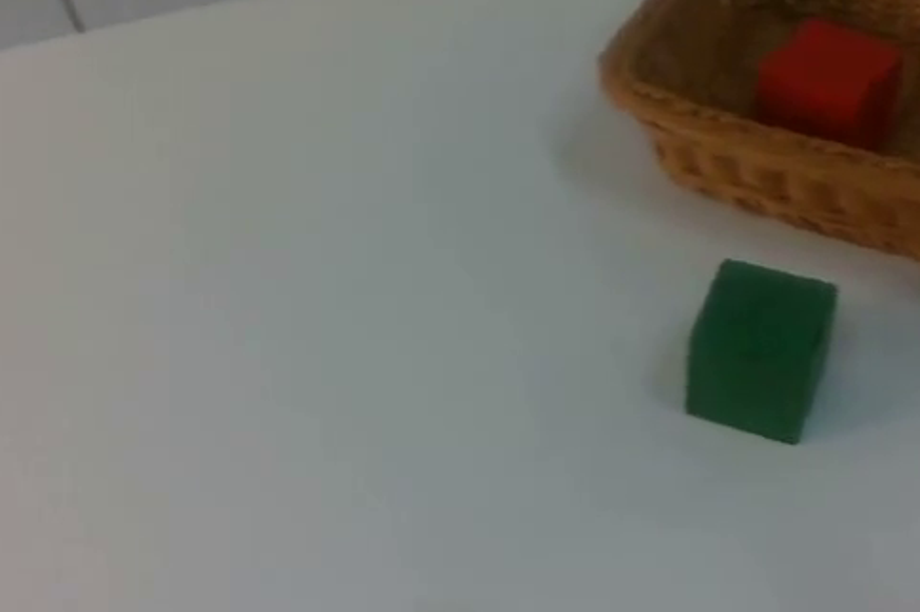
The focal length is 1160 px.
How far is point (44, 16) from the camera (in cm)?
70.4
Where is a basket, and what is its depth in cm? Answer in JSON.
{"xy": [844, 206], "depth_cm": 52.5}
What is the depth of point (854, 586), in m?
0.438
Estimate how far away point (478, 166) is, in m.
0.611
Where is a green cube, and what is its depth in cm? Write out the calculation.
Pixel: (763, 348)
Edge pixels: (738, 427), (777, 271)
Size in the image = √((777 − 738)² + (427 − 271)²) = 161 px
Actual size ≈ 6.6 cm
Distance = focal length × actual size ÷ size in the image = 1160 × 6.6 ÷ 161 = 47.6 cm
